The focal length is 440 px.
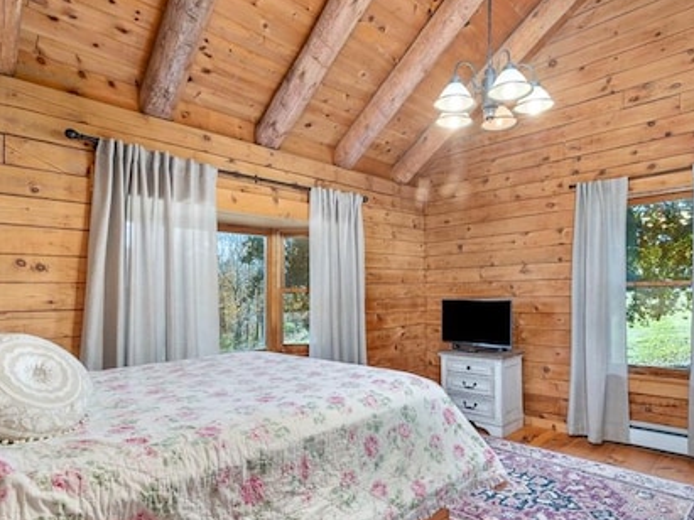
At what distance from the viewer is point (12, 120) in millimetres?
2480

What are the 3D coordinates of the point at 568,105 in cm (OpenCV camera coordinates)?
(184, -126, 363)

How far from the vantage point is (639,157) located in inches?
127

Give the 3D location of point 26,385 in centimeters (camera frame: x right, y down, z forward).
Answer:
(-81, 33, 115)

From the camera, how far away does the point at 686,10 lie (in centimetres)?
308

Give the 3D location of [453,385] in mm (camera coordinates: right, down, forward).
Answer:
(949, 1119, 3740)

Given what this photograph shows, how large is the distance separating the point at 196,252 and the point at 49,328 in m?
0.90

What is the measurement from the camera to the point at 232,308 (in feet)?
11.5

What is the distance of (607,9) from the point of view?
11.3ft

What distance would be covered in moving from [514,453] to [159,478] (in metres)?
2.75

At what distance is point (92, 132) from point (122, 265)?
0.79m

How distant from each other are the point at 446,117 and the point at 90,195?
6.80 feet

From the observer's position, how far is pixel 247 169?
11.1 ft

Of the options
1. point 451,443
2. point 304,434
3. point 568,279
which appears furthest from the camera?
point 568,279

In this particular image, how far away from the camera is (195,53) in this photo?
2.76 m

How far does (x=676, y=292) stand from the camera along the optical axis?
305 cm

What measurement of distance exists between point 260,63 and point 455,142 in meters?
2.13

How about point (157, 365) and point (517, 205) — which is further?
point (517, 205)

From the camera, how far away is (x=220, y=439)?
1161mm

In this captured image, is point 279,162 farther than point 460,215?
No

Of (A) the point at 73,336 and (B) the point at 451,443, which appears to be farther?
(A) the point at 73,336

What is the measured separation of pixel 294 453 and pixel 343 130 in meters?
3.08

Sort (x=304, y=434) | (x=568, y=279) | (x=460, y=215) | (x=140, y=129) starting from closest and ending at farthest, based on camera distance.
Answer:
(x=304, y=434) < (x=140, y=129) < (x=568, y=279) < (x=460, y=215)
